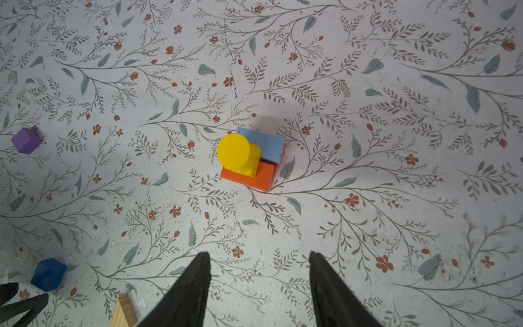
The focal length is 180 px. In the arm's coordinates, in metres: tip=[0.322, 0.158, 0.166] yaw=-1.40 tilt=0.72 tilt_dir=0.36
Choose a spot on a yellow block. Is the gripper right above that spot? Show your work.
Yellow block: pixel (238, 154)
Where the gripper would land: (276, 228)
Gap right in the picture ≈ -0.023 m
Gap up in the picture ≈ 0.067 m
Picture right, in the arm's axes = (cos(yaw), sin(yaw)) = (cos(-1.40), sin(-1.40)) = (0.170, -0.985)
Picture up, in the arm's axes = (-sin(yaw), cos(yaw)) = (0.985, 0.170)
Move = gap right · picture right + gap up · picture up = -0.023 · (0.170, -0.985) + 0.067 · (0.985, 0.170) = (0.062, 0.034) m
Target = tip + move = (0.322, 0.158) + (0.062, 0.034) = (0.384, 0.192) m
Length of the move = √(0.062² + 0.034²) = 0.071 m
Lined up (within 0.02 m)? 0.071 ≥ 0.02, so no
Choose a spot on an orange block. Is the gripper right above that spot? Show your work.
Orange block: pixel (260, 182)
Where the gripper would land: (276, 228)
Gap right in the picture ≈ -0.013 m
Gap up in the picture ≈ 0.052 m
Picture right, in the arm's axes = (cos(yaw), sin(yaw)) = (cos(-1.40), sin(-1.40)) = (0.170, -0.985)
Picture up, in the arm's axes = (-sin(yaw), cos(yaw)) = (0.985, 0.170)
Move = gap right · picture right + gap up · picture up = -0.013 · (0.170, -0.985) + 0.052 · (0.985, 0.170) = (0.049, 0.022) m
Target = tip + move = (0.322, 0.158) + (0.049, 0.022) = (0.371, 0.180) m
Length of the move = √(0.049² + 0.022²) = 0.054 m
Lined up (within 0.02 m)? 0.054 ≥ 0.02, so no
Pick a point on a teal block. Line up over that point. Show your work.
Teal block: pixel (271, 143)
Where the gripper would land: (276, 228)
Gap right in the picture ≈ 0.001 m
Gap up in the picture ≈ 0.094 m
Picture right, in the arm's axes = (cos(yaw), sin(yaw)) = (cos(-1.40), sin(-1.40)) = (0.170, -0.985)
Picture up, in the arm's axes = (-sin(yaw), cos(yaw)) = (0.985, 0.170)
Move = gap right · picture right + gap up · picture up = 0.001 · (0.170, -0.985) + 0.094 · (0.985, 0.170) = (0.093, 0.015) m
Target = tip + move = (0.322, 0.158) + (0.093, 0.015) = (0.415, 0.173) m
Length of the move = √(0.093² + 0.015²) = 0.094 m
Lined up already (within 0.02 m)? 0.094 ≥ 0.02, so no
